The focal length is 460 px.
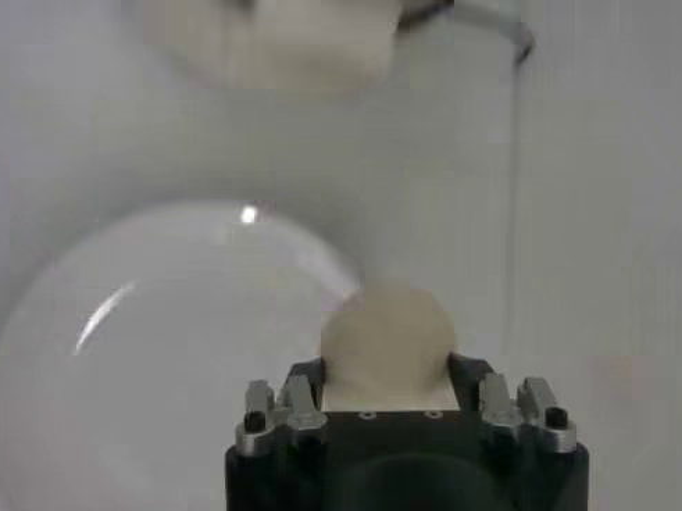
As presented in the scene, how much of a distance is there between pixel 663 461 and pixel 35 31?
0.612 meters

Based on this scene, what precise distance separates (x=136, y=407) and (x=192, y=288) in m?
0.105

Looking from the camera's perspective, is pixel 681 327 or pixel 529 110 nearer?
pixel 681 327

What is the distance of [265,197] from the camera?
16.78 inches

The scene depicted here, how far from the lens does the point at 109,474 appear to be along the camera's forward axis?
368 mm

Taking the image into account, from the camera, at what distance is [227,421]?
1.321 feet

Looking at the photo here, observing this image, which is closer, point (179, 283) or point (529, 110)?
point (179, 283)

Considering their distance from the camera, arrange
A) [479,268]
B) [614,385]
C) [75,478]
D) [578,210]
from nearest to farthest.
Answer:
1. [75,478]
2. [614,385]
3. [578,210]
4. [479,268]

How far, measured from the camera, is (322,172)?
44.7cm

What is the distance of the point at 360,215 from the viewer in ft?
1.506

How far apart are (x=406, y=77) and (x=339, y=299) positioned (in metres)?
0.247

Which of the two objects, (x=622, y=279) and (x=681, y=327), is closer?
(x=681, y=327)

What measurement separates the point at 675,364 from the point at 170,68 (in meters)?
0.493

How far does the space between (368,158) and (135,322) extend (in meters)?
0.261

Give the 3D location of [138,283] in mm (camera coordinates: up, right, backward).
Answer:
(-23, -163, -378)

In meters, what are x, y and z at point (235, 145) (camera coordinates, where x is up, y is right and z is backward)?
(0.099, -0.094, -0.418)

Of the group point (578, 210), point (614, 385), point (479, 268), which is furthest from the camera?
point (479, 268)

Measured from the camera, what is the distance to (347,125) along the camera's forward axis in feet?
1.501

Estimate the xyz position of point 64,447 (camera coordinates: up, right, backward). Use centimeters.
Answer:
(-14.6, -21.0, -35.5)

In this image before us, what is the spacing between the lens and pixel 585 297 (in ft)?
1.447

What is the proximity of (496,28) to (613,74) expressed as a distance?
0.156m

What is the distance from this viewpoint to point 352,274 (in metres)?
0.428

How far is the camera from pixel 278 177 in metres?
0.431
